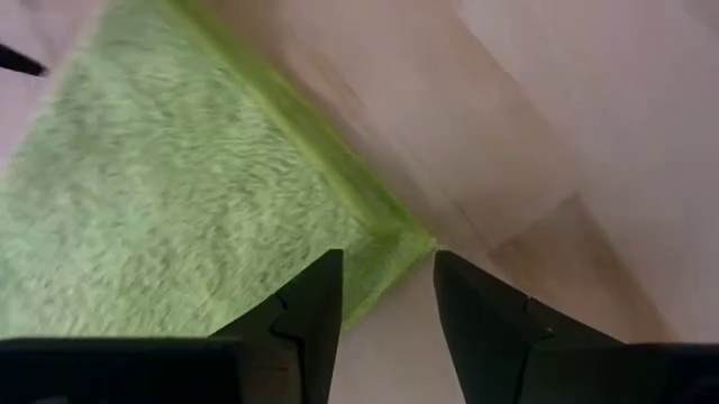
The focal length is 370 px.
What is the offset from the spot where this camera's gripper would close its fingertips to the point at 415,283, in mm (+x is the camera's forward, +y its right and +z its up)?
(12, 7, -7)

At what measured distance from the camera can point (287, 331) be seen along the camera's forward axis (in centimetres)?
6.1

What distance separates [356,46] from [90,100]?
0.113m

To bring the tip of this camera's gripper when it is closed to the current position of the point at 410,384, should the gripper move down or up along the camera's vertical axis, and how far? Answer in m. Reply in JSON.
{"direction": "down", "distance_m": 0.041}

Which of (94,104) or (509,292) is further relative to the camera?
(94,104)

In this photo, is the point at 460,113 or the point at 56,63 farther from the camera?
the point at 56,63

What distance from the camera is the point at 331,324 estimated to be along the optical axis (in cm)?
8.4

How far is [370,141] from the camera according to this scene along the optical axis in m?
0.125

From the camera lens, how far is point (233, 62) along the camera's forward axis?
13.3 centimetres

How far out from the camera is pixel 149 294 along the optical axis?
0.146 meters

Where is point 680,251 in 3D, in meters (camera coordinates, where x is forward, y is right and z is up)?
(0.104, 0.092, -0.013)

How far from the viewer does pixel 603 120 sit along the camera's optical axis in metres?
0.108

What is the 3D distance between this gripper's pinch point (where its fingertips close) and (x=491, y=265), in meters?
0.032

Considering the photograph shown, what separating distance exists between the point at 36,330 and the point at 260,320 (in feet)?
0.535

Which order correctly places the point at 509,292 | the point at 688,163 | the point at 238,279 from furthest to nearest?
1. the point at 238,279
2. the point at 688,163
3. the point at 509,292

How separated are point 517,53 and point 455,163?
3.9 centimetres

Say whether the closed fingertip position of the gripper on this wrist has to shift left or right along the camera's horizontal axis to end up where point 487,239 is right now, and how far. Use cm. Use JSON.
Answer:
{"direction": "right", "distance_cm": 3.0}

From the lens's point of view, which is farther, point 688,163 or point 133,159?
point 133,159

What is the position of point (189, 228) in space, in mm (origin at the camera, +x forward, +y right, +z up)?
(140, -67, -9)

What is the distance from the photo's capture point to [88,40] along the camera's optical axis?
147mm

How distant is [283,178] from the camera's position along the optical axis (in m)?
0.130

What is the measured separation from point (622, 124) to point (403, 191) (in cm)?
6.8

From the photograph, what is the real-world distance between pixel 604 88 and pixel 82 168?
0.641 feet

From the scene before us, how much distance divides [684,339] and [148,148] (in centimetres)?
19.1

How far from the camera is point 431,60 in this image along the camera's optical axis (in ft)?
0.391

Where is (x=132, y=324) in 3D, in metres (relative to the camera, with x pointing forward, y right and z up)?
(0.149, -0.095, -0.049)

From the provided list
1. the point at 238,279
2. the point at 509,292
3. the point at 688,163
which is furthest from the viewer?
the point at 238,279
